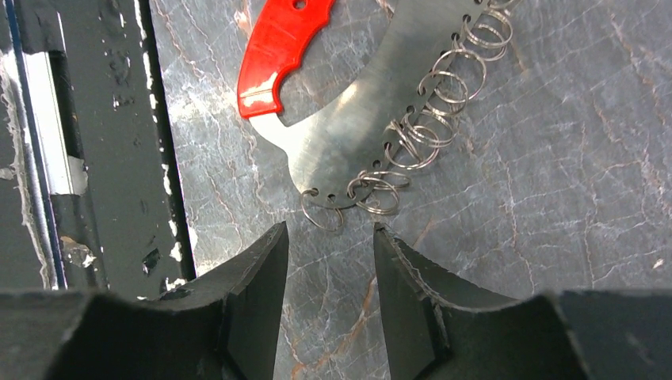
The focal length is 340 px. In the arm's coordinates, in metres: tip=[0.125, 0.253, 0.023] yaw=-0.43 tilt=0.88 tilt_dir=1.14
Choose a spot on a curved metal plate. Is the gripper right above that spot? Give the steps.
Curved metal plate: pixel (332, 142)
Spot straight below the gripper: (331, 225)
Error right in the picture ≈ 0.000 m
Error up in the picture ≈ 0.040 m
Picture right, in the arm's axes = (cos(yaw), sin(yaw)) = (cos(-0.43), sin(-0.43)) = (0.909, -0.417)
Picture up, in the arm's axes = (-sin(yaw), cos(yaw)) = (0.417, 0.909)
Move = error right * picture right + error up * picture up = 0.000 * (0.909, -0.417) + 0.040 * (0.417, 0.909) = (0.017, 0.036) m
Target = tip + move = (0.125, 0.253) + (0.017, 0.036) = (0.142, 0.289) m
Length of the move = sqrt(0.017^2 + 0.036^2) = 0.040 m
Lined up (within 0.02 m)? 0.040 >= 0.02, so no
